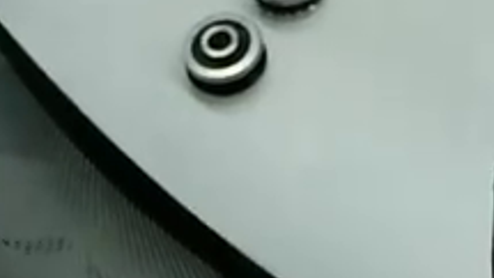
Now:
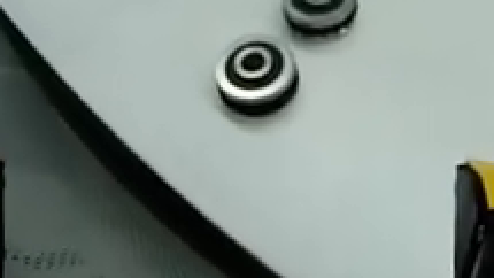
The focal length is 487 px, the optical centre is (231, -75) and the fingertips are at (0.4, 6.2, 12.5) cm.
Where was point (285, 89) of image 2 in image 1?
[253, 67]
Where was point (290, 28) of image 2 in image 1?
[259, 6]
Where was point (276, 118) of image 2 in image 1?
[244, 97]
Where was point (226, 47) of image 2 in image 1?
[193, 25]
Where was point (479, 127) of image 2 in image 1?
[457, 109]
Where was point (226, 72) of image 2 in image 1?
[193, 51]
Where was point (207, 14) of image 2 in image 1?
out of view
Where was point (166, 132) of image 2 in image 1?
[136, 115]
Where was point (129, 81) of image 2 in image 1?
[99, 62]
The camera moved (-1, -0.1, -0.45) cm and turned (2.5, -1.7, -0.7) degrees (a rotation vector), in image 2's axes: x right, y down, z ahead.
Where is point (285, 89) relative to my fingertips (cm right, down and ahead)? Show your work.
Match in image 1: (253, 67)
Lens distortion: too large to triangulate
Estimated depth: about 23.0 cm
Right of the camera: about 2.7 cm
Down from the camera: about 8.1 cm
Offset = (right, down, depth) - fingertips = (2.7, 8.1, 23.0) - (0.4, 6.2, 12.5) = (2.3, 1.9, 10.5) cm
Between the fingers? no
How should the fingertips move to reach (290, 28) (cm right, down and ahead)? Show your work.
Match in image 1: (259, 6)
Lens distortion: small
Corrected for the turn = (259, 6) rotated by (-2.5, 1.7, 0.7) degrees = (273, 29)
Parallax in x = 273 - 290 = -17 px
Pixels from centre = 273 - 231 = 42 px
Depth = (focal length * move right - pixels from centre * move ahead) / parallax = (487 * (-1) - 42 * (-0.45)) / (-17) = (-487 - (-18.9)) / (-17) = -468.1 / (-17) = 27.5 cm
Right of the camera: about 3.4 cm
Down from the camera: about 6.0 cm
Offset = (right, down, depth) - fingertips = (3.4, 6.0, 27.5) - (0.4, 6.2, 12.5) = (3.0, -0.2, 15.0) cm
Between the fingers? no
